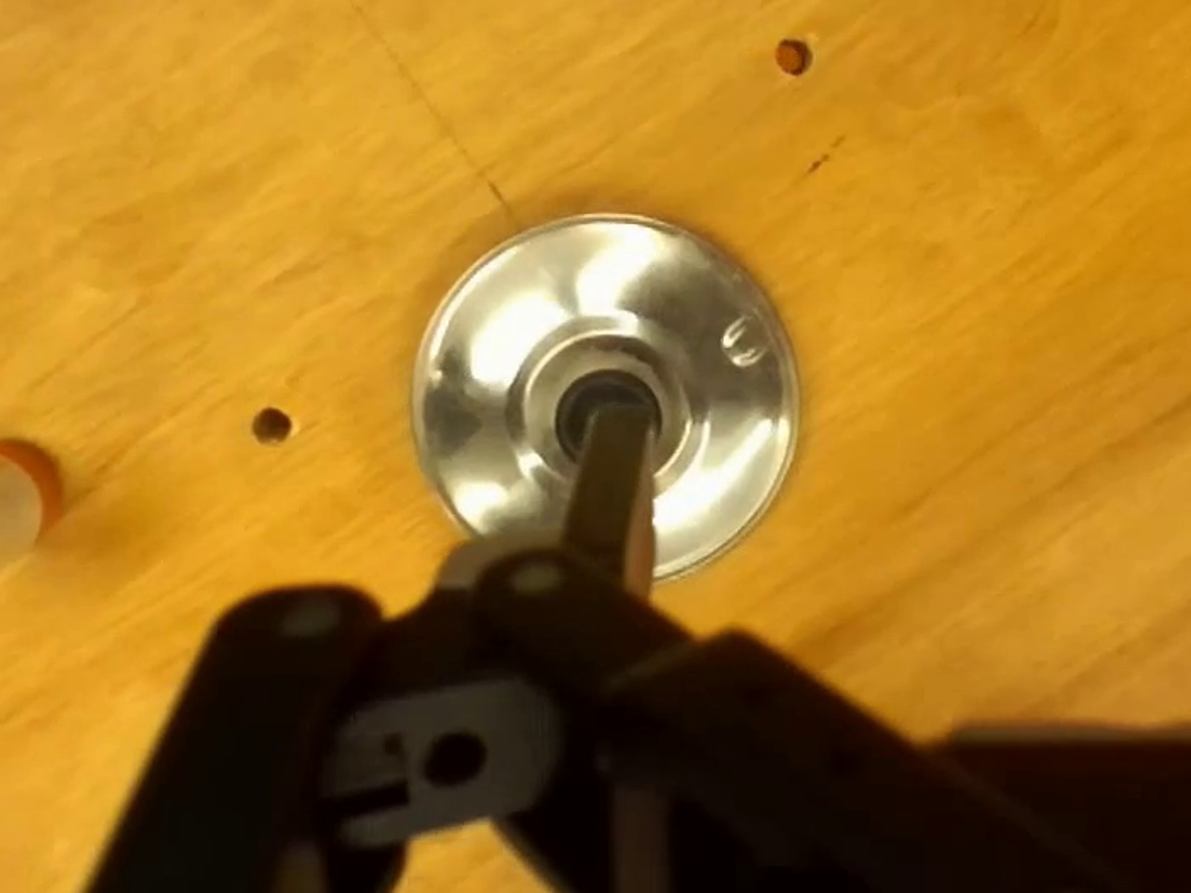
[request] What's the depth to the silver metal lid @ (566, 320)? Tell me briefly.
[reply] Approximately 12.0 inches.
